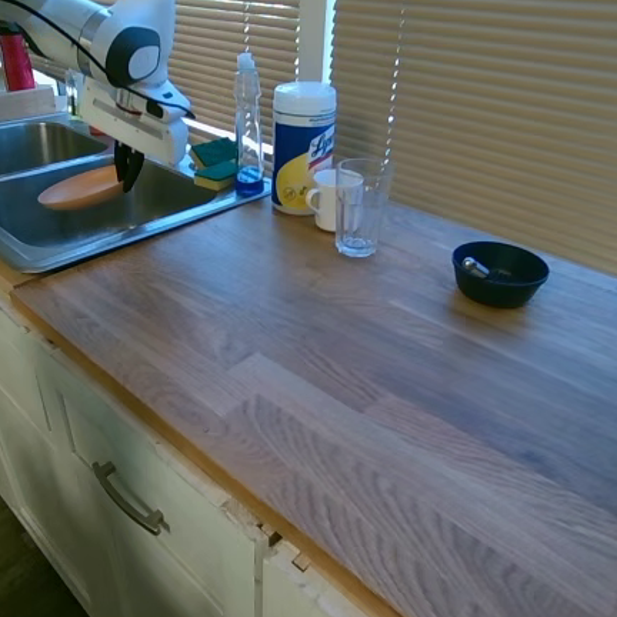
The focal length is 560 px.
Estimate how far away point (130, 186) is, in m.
1.006
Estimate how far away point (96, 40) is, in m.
0.732
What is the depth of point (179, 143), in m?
0.897
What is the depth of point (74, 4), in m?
0.743
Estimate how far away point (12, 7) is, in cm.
54.9
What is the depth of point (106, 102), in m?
0.922
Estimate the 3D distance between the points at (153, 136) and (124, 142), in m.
0.072
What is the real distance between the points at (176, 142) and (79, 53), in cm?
19.5
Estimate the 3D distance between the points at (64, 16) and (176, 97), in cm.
19.9
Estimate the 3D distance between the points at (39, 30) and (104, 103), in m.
0.184
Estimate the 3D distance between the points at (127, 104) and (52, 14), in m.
0.165
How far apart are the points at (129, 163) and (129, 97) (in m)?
0.133
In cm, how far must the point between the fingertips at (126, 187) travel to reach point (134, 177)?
2.9
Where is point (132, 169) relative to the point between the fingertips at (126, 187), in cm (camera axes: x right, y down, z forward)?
2.0, -2.4, -4.3
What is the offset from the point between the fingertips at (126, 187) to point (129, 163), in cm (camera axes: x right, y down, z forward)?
1.6, -3.3, -4.7
